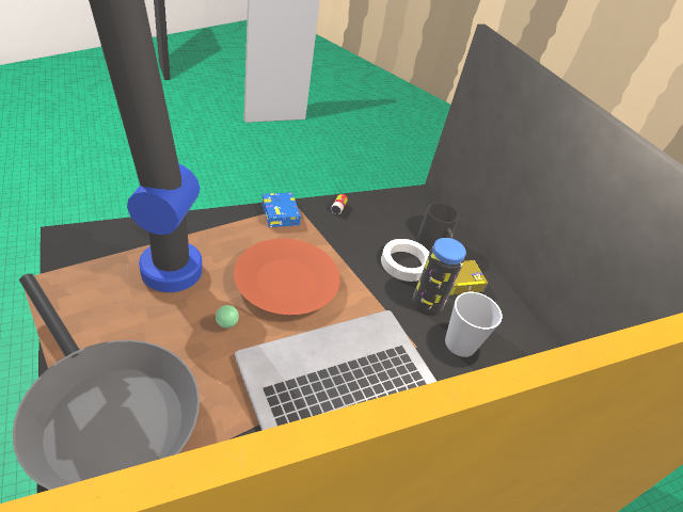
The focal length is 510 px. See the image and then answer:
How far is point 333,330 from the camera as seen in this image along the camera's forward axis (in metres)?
0.93

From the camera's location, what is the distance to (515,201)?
3.442 ft

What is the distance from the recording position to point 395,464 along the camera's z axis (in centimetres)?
29.6

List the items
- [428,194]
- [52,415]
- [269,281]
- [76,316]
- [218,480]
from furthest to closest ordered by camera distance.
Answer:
[428,194] → [269,281] → [76,316] → [52,415] → [218,480]

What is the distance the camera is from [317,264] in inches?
41.08

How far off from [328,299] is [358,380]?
0.18 meters

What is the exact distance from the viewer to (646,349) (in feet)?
1.08

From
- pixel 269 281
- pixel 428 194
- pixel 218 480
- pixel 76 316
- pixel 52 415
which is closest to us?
pixel 218 480

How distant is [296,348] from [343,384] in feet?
0.34

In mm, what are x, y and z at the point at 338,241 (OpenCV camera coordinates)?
(-6, -32, 1122)

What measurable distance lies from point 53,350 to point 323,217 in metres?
0.60

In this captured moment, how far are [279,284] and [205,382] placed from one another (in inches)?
9.78

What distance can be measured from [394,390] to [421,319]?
0.616 feet

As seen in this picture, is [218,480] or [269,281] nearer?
[218,480]

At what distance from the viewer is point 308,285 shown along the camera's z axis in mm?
1006

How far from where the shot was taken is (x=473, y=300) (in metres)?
0.94

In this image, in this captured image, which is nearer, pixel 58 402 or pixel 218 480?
pixel 218 480

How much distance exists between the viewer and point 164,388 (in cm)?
79.8

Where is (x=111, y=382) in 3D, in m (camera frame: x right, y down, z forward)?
(-0.356, 0.196, 0.791)

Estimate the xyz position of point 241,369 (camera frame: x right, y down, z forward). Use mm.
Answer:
(-163, 186, 835)

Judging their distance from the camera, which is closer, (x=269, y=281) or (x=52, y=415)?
(x=52, y=415)

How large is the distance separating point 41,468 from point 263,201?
26.26 inches

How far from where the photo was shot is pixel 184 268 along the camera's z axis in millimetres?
945
